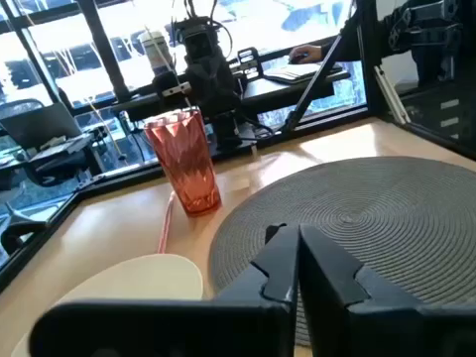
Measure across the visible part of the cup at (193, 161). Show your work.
Physical size ~ 7.3 cm
Edges: (163, 168), (210, 158)
Size in pixels = sqrt((210 - 163)**2 + (168 - 158)**2) = 48 px
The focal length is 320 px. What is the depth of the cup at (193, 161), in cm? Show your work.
Depth = focal length * physical size / size in pixels = 320 * 7.3 / 48 = 48.7 cm
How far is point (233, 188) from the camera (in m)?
0.58
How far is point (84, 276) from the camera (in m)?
0.44
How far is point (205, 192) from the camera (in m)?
0.52
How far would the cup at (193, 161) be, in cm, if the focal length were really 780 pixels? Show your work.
Depth = focal length * physical size / size in pixels = 780 * 7.3 / 48 = 118.6 cm
